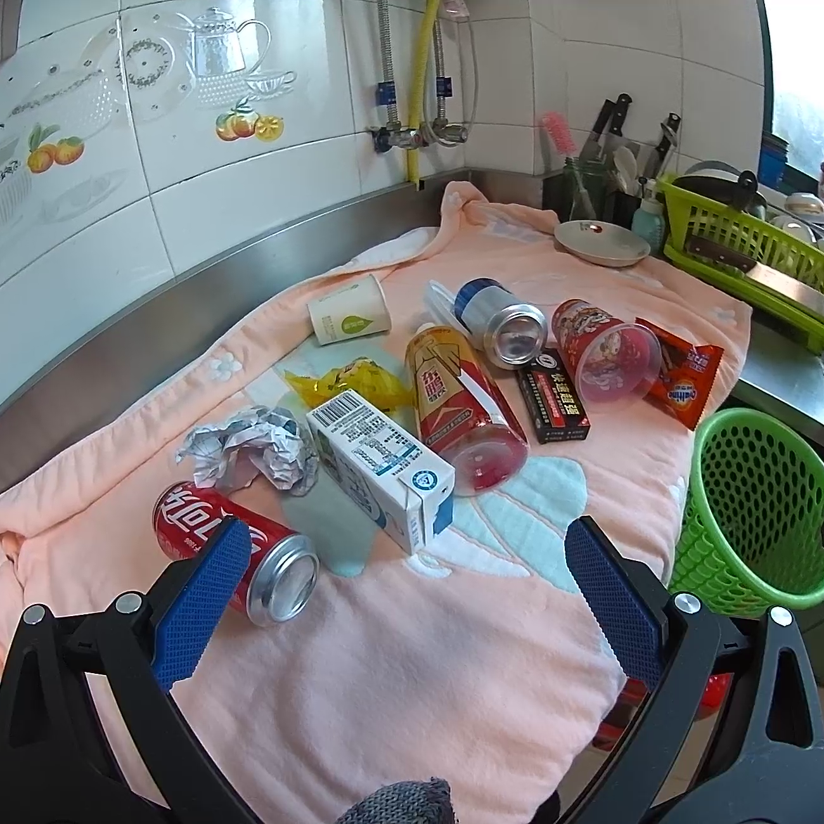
Must the red cola can at (191,519) go left or right to be in the horizontal centre of the picture? -> right
Which way across the photo must the crumpled paper at (250,450) be dragged so that it reaches the silver can at (501,324)? Answer right or left. -> right
If the robot picked up the silver can at (501,324), which horizontal direction would it need to carry it to reach the paper cup? -> left
Hey, can you tell me whether the peach towel at (405,666) is closer to the camera or farther from it than the orange sachet? -> closer
